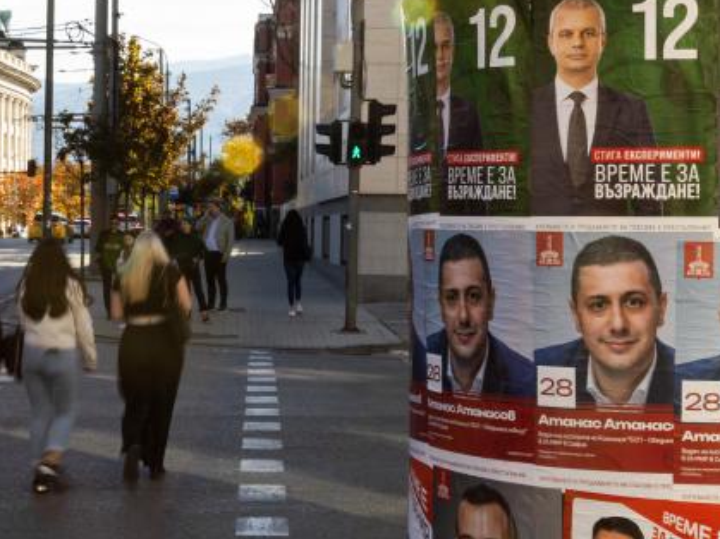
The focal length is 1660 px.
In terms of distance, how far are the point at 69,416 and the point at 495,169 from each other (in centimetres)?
670

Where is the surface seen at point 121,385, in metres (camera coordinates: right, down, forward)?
(-1.55, 0.76, 10.73)

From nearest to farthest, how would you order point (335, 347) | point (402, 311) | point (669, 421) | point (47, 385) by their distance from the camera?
point (669, 421) → point (47, 385) → point (335, 347) → point (402, 311)

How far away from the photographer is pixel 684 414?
13.1ft

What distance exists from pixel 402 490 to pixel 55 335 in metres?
2.39

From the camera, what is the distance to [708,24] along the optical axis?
403 centimetres

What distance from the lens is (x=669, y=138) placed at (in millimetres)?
4021

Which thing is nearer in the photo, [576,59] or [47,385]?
[576,59]

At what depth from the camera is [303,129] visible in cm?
6276

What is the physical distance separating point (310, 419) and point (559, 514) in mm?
10033

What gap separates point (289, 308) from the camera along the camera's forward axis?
1139 inches

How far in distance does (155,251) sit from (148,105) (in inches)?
1378

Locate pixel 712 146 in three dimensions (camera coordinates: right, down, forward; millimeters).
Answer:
(821, -290, 4015)

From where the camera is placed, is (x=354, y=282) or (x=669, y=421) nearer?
(x=669, y=421)

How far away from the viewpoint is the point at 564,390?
13.4ft

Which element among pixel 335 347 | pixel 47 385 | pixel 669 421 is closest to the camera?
pixel 669 421

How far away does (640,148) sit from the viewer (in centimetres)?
404

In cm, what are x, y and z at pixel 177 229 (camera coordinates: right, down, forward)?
(-238, -53, 2163)

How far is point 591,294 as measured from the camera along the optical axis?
406 cm

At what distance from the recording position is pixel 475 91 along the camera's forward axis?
13.9 feet

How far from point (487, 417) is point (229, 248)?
77.1ft

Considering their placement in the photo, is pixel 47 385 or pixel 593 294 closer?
pixel 593 294

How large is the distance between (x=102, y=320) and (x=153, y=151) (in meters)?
19.2
